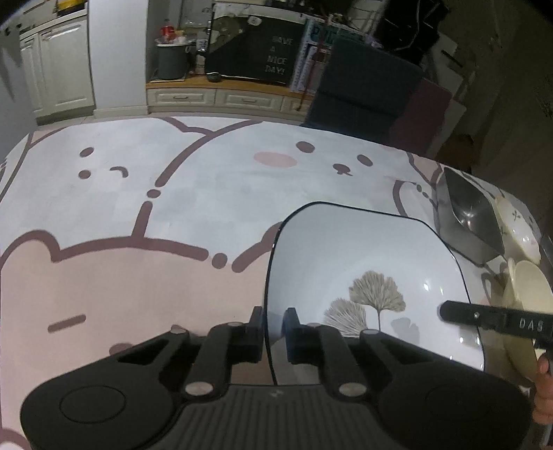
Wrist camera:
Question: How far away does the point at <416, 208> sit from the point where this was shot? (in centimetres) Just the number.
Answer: 31.8

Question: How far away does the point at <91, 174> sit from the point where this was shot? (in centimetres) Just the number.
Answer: 23.3

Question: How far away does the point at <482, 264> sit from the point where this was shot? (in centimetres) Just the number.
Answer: 27.1

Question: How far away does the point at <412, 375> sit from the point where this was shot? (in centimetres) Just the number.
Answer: 5.4

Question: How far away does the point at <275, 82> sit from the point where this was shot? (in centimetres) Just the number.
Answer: 174.4

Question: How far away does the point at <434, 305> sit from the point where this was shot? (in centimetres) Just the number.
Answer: 20.2

